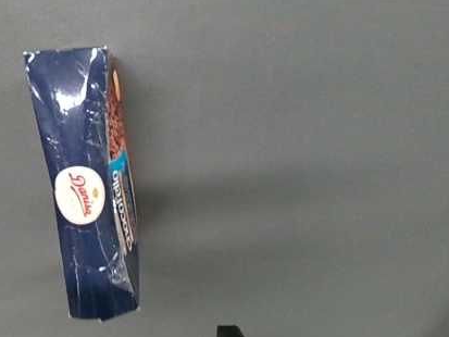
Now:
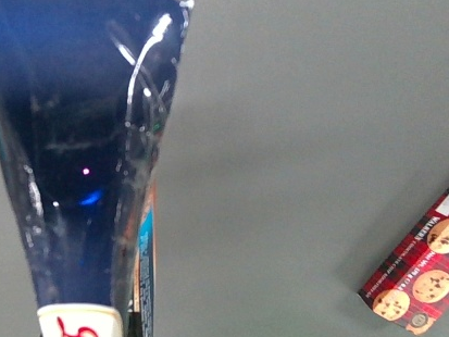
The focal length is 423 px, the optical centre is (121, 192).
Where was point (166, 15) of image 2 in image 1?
moved
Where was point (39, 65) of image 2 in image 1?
moved
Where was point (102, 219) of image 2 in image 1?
moved
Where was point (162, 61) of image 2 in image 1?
moved
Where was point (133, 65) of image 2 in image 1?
moved
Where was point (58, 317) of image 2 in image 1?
moved
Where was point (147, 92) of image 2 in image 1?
moved
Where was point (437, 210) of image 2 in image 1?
out of view
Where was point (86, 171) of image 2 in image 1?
moved
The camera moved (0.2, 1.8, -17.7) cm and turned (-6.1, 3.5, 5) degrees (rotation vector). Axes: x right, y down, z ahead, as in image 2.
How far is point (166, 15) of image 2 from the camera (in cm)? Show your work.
Same point in image 1: it moved, so can't triangulate
Estimated depth: about 8.2 cm
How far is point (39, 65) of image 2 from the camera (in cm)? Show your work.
Same point in image 1: it moved, so can't triangulate
Estimated depth: about 7.9 cm
